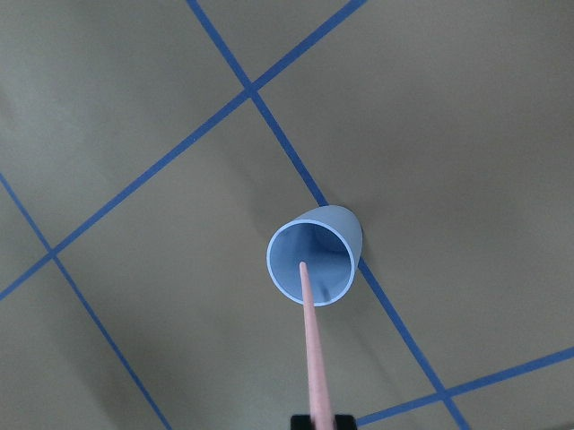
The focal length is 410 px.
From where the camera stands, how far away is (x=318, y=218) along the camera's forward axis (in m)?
0.354

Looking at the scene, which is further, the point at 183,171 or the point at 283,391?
the point at 283,391

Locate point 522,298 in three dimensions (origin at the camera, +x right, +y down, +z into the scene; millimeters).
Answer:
(220, 80, 389)

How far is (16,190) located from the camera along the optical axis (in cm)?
56.1

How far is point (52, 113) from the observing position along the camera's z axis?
20.03 inches

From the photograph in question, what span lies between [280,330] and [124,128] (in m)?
0.297

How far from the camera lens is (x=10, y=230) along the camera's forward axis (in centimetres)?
58.4

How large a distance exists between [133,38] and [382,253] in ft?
1.158

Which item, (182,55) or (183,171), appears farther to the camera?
(183,171)

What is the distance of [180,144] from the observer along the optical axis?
18.31 inches

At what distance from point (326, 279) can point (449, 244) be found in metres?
0.124

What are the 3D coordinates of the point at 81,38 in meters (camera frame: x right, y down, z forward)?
(-0.235, -0.200, 0.470)

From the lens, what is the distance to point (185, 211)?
484 mm

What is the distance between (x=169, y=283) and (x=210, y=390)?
0.497 feet

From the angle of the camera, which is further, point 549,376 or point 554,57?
point 549,376

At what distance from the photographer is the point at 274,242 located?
358 millimetres

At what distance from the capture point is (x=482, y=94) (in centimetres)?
36.0

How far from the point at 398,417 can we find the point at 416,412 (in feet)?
0.071

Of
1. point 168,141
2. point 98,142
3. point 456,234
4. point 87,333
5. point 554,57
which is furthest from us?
point 87,333

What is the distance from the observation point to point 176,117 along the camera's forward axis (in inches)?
18.02

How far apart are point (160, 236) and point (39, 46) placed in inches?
10.53

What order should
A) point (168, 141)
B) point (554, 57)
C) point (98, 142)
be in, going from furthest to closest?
point (98, 142) > point (168, 141) > point (554, 57)

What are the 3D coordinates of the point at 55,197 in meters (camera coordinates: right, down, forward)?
(-0.305, -0.021, 0.542)
